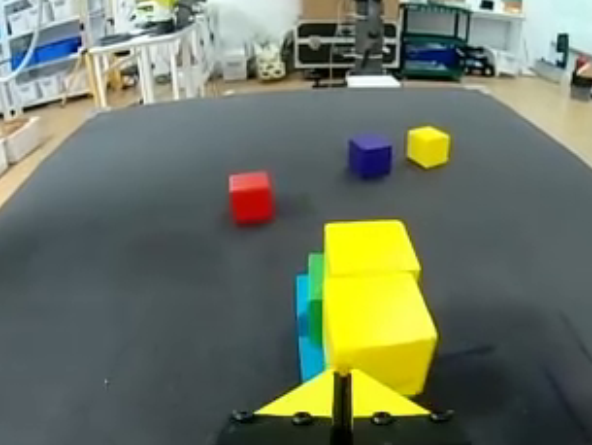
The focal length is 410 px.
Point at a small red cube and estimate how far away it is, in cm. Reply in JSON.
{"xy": [249, 189], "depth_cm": 30.4}
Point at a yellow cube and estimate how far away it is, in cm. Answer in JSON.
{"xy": [377, 321], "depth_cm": 11.4}
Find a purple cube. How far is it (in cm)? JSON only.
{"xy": [369, 150], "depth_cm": 36.6}
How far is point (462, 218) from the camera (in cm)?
32.6
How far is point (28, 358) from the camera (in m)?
0.183
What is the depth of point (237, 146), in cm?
43.6
